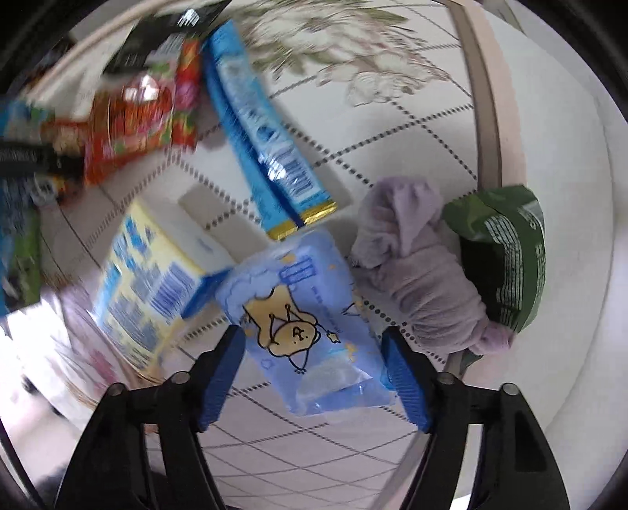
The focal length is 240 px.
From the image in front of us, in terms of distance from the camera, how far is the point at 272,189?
5.07 inches

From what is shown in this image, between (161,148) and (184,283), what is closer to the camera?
(184,283)

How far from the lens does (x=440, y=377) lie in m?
0.070

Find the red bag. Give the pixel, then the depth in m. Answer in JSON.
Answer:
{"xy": [134, 122], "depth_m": 0.106}

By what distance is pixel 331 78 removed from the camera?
12.3 cm

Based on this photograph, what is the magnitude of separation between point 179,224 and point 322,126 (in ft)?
0.337

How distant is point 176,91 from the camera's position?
107mm

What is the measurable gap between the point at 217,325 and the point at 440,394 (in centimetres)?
14.0

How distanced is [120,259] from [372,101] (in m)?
0.179

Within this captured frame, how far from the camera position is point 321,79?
12.3 centimetres

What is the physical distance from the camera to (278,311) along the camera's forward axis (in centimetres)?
10.3

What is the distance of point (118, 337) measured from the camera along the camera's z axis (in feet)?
0.374

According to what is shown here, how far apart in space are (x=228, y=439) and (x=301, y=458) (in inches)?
2.77

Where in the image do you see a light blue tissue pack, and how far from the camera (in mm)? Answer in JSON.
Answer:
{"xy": [306, 318], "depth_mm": 102}

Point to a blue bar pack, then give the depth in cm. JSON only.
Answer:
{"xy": [259, 126], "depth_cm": 12.1}

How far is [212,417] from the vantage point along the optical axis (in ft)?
0.217

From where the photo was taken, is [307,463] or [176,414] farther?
[307,463]

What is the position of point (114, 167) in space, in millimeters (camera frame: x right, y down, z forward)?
(-153, -77, 130)

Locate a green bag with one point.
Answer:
(506, 251)

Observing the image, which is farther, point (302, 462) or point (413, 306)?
point (302, 462)

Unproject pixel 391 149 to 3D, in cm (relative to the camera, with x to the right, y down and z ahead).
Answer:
(5.0, -7.2, 13.1)

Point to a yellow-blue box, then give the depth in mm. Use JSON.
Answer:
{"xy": [149, 271], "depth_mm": 105}
